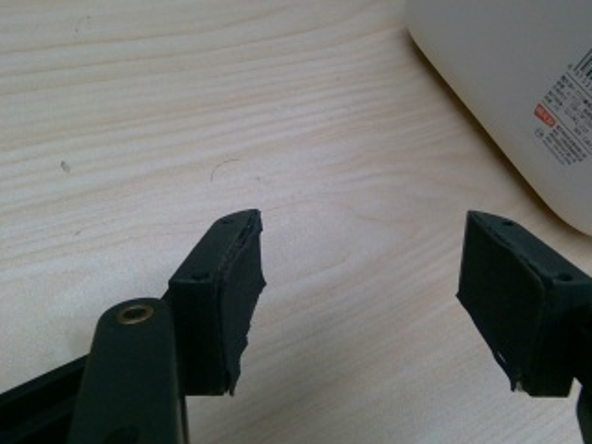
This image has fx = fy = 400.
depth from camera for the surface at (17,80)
17.3cm

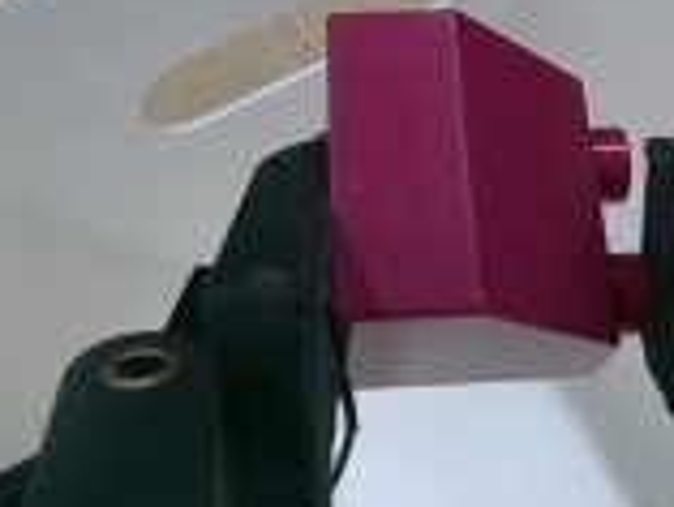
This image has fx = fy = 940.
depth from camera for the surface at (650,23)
22.4cm

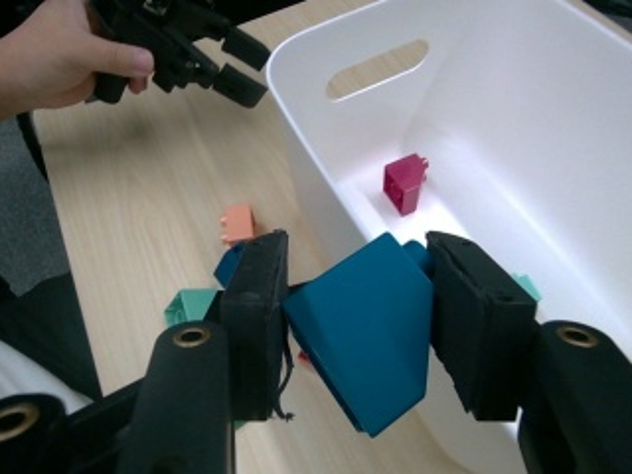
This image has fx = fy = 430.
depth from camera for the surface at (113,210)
37.6cm

